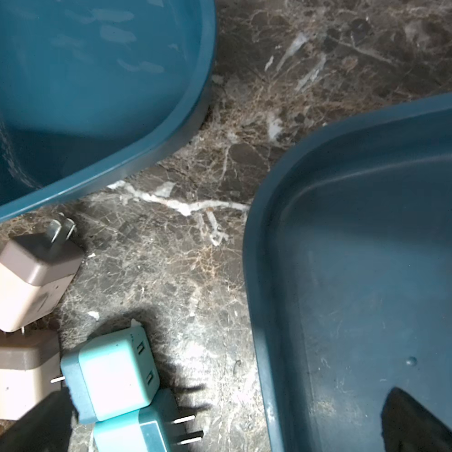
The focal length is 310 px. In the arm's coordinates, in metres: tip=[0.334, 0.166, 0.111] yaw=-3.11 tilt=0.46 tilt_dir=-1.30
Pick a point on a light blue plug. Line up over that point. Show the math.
Light blue plug: at (108, 370)
Where the gripper would land: (242, 312)
Gap right in the image ≈ -0.075 m
Gap up in the image ≈ -0.028 m
Image right, in the arm's axes = (cos(yaw), sin(yaw)) = (cos(-3.11), sin(-3.11)) = (-1.000, -0.032)
Image up, in the arm's axes = (-sin(yaw), cos(yaw)) = (0.032, -1.000)
Move = gap right × image right + gap up × image up = -0.075 × (-1.000, -0.032) + (-0.028) × (0.032, -1.000) = (0.074, 0.030) m
Goal = tip + move = (0.334, 0.166) + (0.074, 0.030) = (0.408, 0.196) m
Length of the move = √(0.074² + 0.030²) = 0.080 m
Lined up before the move (within 0.02 m)? 0.080 ≥ 0.02, so no
